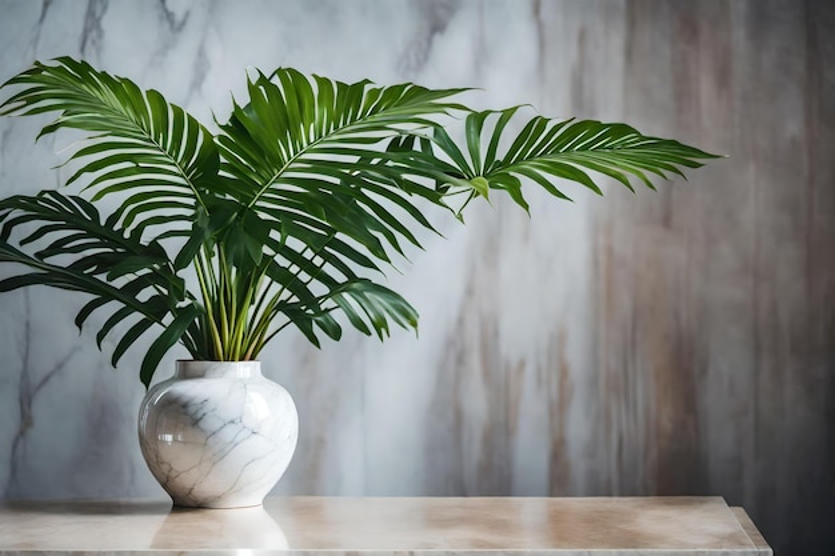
the vase neck z-depth (feet): 7.0
deeper of the spot at pixel (658, 370) and the white vase located at (218, 434): spot at pixel (658, 370)
the white vase located at (218, 434) to the vase neck located at (218, 370) dist (feet): 0.3
